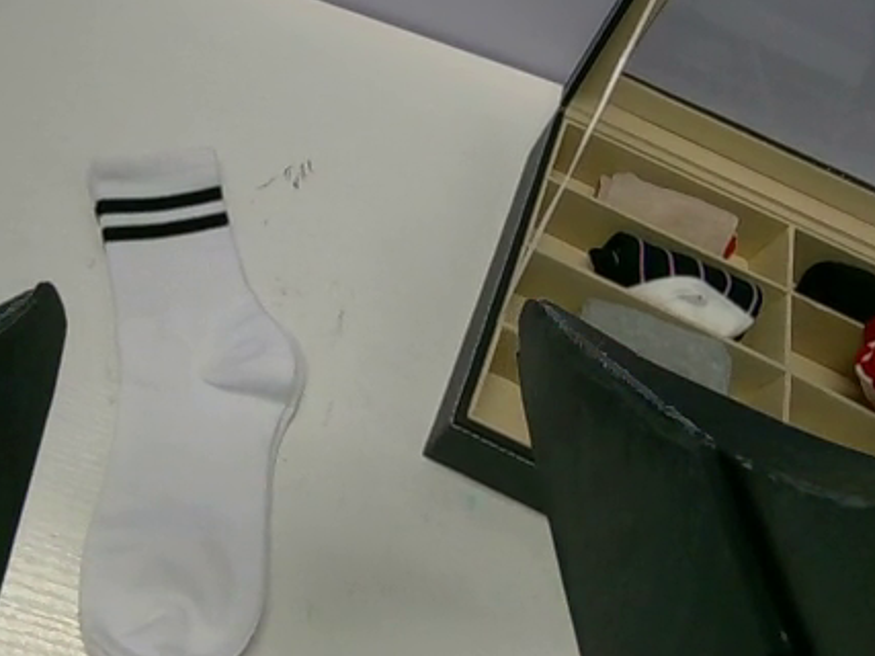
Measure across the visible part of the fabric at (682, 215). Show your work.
Real span ≈ 8.7 cm
Opposite edges: (601, 180), (735, 239)
Apparent span = sqrt((735 - 601)^2 + (239 - 180)^2) = 146 px
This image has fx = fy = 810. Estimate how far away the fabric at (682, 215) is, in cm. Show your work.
Depth = focal length * real span / apparent span = 810 * 8.7 / 146 = 48.3 cm
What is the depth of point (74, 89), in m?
0.513
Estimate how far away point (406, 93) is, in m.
0.573
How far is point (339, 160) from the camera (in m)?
0.523
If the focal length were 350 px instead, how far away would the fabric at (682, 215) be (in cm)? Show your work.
Depth = focal length * real span / apparent span = 350 * 8.7 / 146 = 20.9 cm
